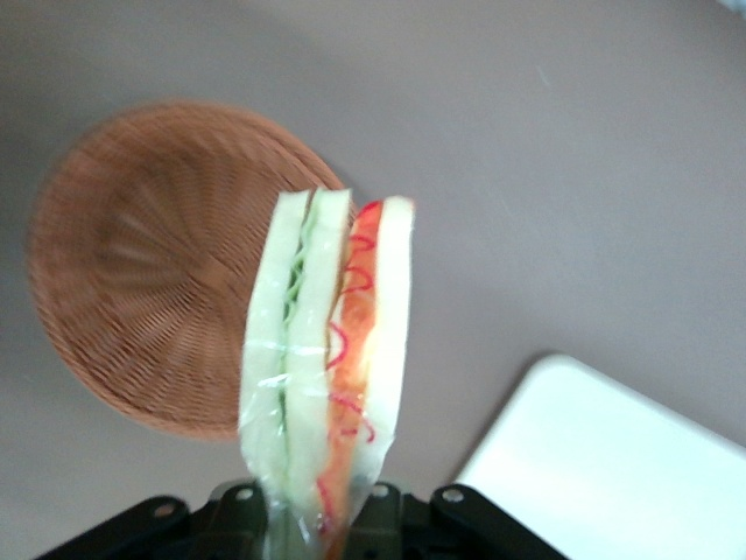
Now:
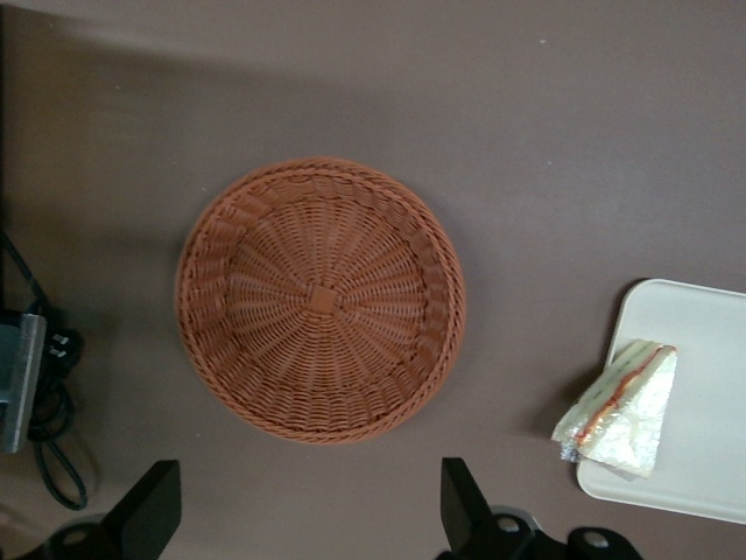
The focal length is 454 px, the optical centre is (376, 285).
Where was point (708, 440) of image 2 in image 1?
[564, 519]
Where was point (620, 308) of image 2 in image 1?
[526, 374]
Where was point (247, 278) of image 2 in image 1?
[134, 223]
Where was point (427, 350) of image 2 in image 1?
hidden
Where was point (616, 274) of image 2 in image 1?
[532, 339]
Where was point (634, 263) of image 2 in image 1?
[554, 333]
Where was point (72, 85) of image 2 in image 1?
out of view
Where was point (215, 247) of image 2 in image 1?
[99, 177]
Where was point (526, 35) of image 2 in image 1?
[524, 58]
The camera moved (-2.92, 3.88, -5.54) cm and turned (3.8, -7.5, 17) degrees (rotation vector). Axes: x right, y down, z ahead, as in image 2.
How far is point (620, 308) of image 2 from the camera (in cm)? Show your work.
Same point in image 1: (526, 374)
Lens distortion: small
Without the rotation = (526, 374) rotated by (-3.8, 7.5, -17) degrees = (623, 351)
Disparity in y = 351 - 308 = 43 px
Pixels from centre = 351 - 285 = 66 px
Depth = (focal length * move down - pixels from centre * move ahead) / disparity = (454 * 3.88 - 66 * (-5.54)) / 43 = (1761.52 - (-365.64)) / 43 = 2127.16 / 43 = 49.5 cm
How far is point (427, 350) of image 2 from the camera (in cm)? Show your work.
Same point in image 1: hidden, so can't triangulate
Depth by eye ≈ 47.9 cm
